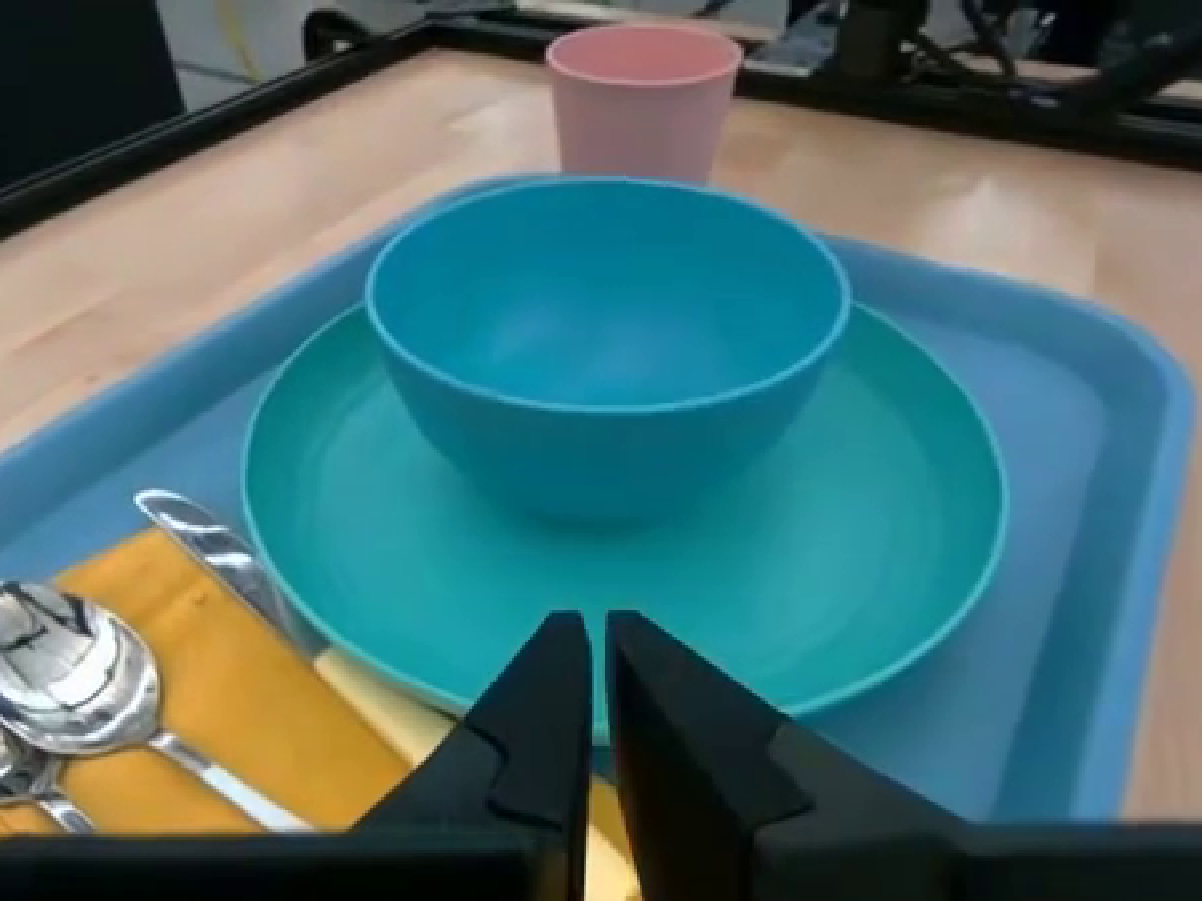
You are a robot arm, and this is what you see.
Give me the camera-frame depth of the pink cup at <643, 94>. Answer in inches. Approximately 13.8 inches.
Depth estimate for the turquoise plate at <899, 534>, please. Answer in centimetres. I'd estimate 28.1 centimetres.
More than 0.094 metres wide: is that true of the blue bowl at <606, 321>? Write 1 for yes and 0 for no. 1
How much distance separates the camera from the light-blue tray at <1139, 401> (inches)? Around 13.0 inches.
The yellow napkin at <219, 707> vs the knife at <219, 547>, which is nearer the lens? The yellow napkin is closer to the camera.
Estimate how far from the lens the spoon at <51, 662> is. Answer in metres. The spoon at <51, 662> sits about 0.247 metres away.
